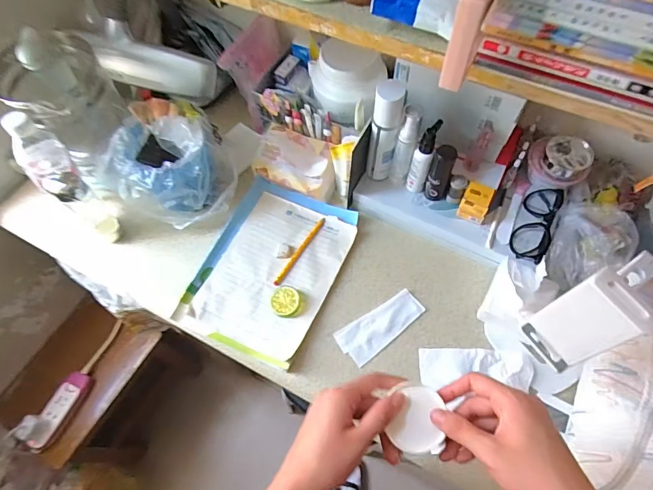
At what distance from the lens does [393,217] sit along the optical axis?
0.712 meters

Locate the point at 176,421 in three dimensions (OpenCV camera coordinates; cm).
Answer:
(-44.7, 52.7, 125.4)

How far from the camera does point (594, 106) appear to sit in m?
0.393

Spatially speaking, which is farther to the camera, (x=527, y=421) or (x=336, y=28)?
(x=336, y=28)

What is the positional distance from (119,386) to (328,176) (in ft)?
2.336

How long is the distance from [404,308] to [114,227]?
1.606 ft

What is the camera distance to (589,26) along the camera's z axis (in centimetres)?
33.8

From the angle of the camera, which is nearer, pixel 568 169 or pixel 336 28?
pixel 336 28

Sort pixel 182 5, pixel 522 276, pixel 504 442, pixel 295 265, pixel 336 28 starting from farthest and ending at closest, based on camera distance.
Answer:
pixel 182 5
pixel 295 265
pixel 522 276
pixel 336 28
pixel 504 442

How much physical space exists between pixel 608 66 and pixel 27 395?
126.2 centimetres

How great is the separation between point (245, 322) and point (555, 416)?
1.499 feet

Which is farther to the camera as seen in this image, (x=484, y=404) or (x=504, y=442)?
(x=484, y=404)

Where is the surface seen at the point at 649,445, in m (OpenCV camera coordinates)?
(0.341, 0.211, 0.444)

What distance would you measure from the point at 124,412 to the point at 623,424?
112.2 cm

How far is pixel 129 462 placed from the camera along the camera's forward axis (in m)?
1.165

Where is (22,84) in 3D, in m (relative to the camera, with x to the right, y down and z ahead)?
(-0.461, -0.243, 0.637)

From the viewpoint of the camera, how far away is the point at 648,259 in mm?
473

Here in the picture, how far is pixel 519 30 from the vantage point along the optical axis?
36.8 cm

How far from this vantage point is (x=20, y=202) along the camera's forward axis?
0.722 meters

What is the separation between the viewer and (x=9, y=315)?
884 mm

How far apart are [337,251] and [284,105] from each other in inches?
10.16

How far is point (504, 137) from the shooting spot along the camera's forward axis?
625mm

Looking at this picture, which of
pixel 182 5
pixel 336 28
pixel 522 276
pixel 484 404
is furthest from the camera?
pixel 182 5
